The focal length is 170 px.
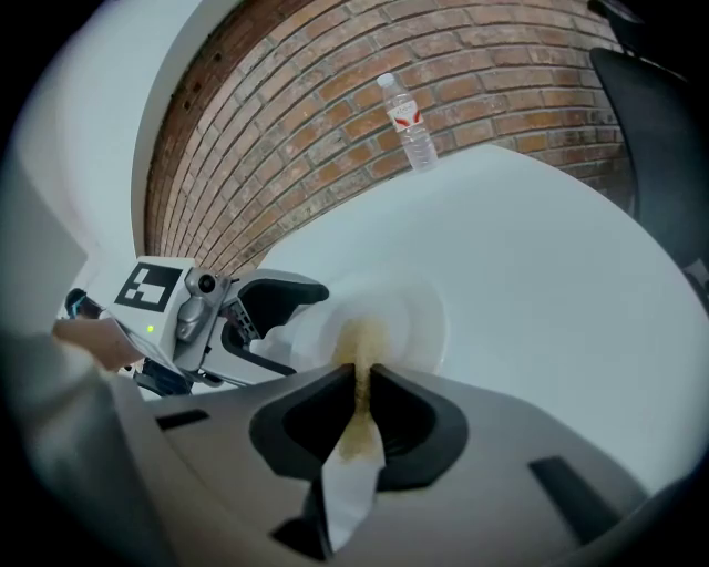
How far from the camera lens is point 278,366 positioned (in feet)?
0.37

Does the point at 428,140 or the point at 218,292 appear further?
the point at 428,140

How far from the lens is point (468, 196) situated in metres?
0.20

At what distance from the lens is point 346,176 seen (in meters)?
0.43

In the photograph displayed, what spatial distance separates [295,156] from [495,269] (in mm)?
535

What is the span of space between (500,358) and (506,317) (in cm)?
3.0

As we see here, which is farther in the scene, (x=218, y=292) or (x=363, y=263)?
(x=363, y=263)

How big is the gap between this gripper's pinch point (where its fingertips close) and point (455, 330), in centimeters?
8.0

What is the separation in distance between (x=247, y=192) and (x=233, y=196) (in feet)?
0.25

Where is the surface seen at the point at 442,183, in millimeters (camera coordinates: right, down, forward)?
(150, -183, 263)

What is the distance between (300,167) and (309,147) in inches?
2.54

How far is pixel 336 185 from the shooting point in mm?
451

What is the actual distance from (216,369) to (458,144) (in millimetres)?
598

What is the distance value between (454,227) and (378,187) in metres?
0.32

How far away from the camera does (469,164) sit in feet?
0.86

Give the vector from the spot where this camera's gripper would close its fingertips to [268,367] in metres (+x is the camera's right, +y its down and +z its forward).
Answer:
(-0.062, 0.011, 0.003)

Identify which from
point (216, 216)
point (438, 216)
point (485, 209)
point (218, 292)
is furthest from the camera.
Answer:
point (216, 216)

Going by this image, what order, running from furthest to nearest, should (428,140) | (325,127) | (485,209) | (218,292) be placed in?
(325,127)
(428,140)
(485,209)
(218,292)

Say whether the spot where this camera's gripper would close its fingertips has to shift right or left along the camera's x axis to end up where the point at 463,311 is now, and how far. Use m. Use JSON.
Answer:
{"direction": "right", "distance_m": 0.087}

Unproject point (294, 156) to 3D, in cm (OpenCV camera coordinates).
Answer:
(-18.9, -36.1, 39.4)

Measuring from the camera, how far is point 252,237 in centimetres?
63.0

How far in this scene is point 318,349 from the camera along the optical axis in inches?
6.49

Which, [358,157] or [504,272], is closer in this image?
[504,272]

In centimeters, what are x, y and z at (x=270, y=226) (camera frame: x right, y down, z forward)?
(-34.5, -21.8, 58.2)

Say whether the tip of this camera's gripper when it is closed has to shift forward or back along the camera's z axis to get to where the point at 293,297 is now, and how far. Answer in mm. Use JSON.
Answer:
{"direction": "forward", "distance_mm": 76}

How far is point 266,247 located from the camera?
2.175ft

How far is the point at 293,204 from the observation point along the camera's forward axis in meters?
0.51
